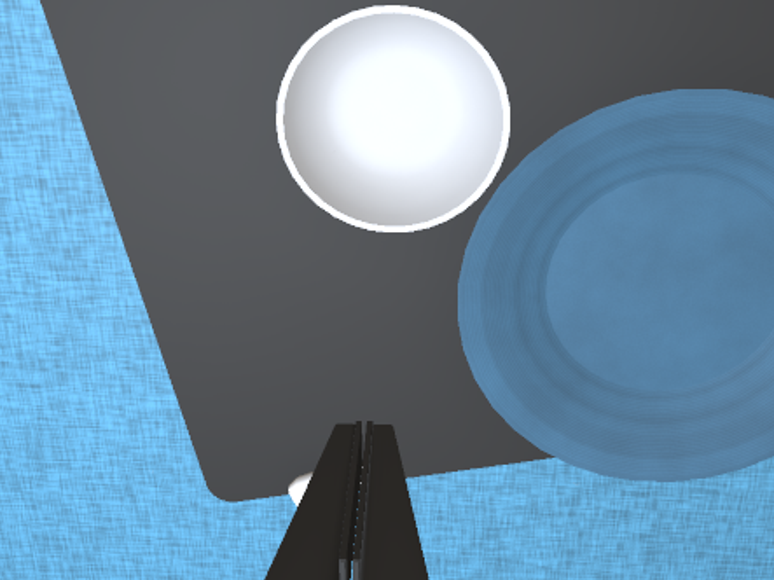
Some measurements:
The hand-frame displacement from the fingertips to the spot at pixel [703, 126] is 13.3 cm right, 0.7 cm up and 21.6 cm forward.
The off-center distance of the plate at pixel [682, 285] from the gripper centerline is 13.7 cm right.
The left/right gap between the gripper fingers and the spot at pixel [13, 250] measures 19.0 cm left.
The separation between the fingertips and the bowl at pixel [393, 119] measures 22.8 cm.
